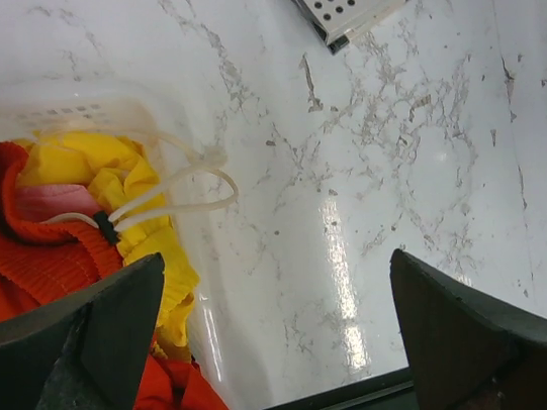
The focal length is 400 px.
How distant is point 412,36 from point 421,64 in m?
0.032

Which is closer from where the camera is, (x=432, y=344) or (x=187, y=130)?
(x=432, y=344)

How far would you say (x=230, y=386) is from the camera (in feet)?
1.357

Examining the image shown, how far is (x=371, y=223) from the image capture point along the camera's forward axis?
1.440 feet

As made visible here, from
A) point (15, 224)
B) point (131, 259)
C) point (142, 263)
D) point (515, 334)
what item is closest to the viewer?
point (515, 334)

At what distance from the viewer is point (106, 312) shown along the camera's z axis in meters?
0.100

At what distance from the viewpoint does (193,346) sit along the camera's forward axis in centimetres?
35.1

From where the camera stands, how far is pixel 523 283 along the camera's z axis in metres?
0.478

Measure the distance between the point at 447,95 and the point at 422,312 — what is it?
0.405 m

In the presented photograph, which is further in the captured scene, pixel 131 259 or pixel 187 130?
pixel 187 130

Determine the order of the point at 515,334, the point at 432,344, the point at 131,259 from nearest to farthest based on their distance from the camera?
the point at 515,334 → the point at 432,344 → the point at 131,259

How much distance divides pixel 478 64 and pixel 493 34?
4.1 centimetres

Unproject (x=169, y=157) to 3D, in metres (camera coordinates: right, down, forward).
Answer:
(-0.077, -0.036, 0.296)

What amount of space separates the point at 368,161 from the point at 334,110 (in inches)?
2.63

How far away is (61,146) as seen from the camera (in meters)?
0.290

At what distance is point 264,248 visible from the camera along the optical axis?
417 millimetres

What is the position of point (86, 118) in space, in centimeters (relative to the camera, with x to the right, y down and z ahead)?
(-14.0, -6.4, 29.7)

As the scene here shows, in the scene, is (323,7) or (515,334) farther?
(323,7)

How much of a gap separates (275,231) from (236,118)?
0.407 ft

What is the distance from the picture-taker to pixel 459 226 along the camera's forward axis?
459 mm

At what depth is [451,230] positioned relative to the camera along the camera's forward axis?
45.8cm

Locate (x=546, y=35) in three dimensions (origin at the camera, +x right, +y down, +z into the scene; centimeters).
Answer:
(33.3, -20.7, 47.6)

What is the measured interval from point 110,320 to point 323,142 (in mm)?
351
